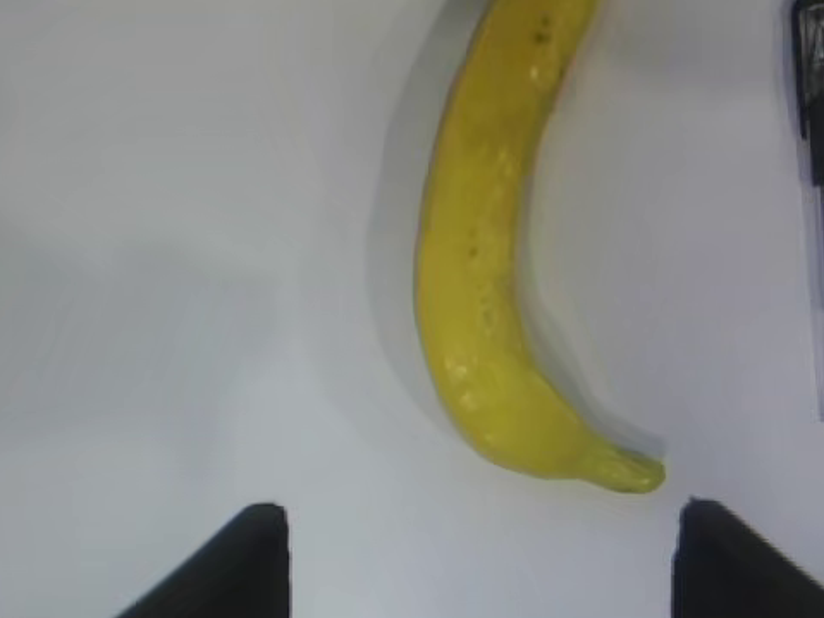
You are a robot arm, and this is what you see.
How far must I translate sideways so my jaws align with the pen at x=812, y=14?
About 0.114 metres to the right, I think.
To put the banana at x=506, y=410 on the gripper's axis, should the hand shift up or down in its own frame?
It's down.
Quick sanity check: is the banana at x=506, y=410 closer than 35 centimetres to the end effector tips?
yes
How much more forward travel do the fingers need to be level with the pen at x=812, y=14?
0.210 metres from the fingertips.
